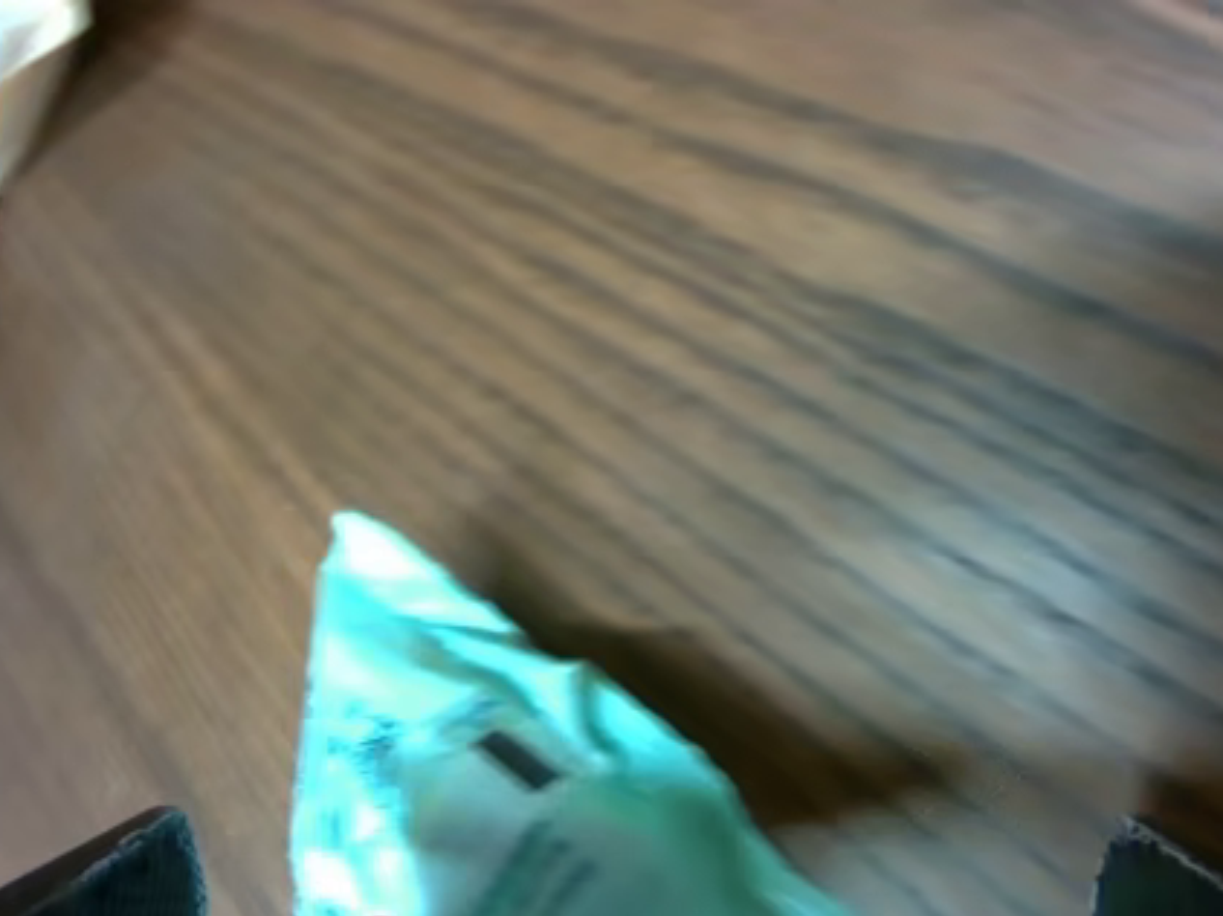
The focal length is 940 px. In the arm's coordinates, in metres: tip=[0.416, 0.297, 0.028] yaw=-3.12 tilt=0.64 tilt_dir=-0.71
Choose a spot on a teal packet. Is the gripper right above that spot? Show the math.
Teal packet: pixel (552, 897)
Going straight down, the gripper lands at: (728, 804)
Gap right in the image ≈ -0.011 m
Gap up in the image ≈ -0.005 m
Image right, in the arm's axes = (cos(yaw), sin(yaw)) = (cos(-3.12), sin(-3.12)) = (-1.000, -0.022)
Image up, in the arm's axes = (-sin(yaw), cos(yaw)) = (0.022, -1.000)
Move = gap right × image right + gap up × image up = -0.011 × (-1.000, -0.022) + (-0.005) × (0.022, -1.000) = (0.011, 0.005) m
Target = tip + move = (0.416, 0.297) + (0.011, 0.005) = (0.427, 0.302) m
Length of the move = √(0.011² + 0.005²) = 0.012 m
Lined up (within 0.02 m)? 0.012 < 0.02, so yes
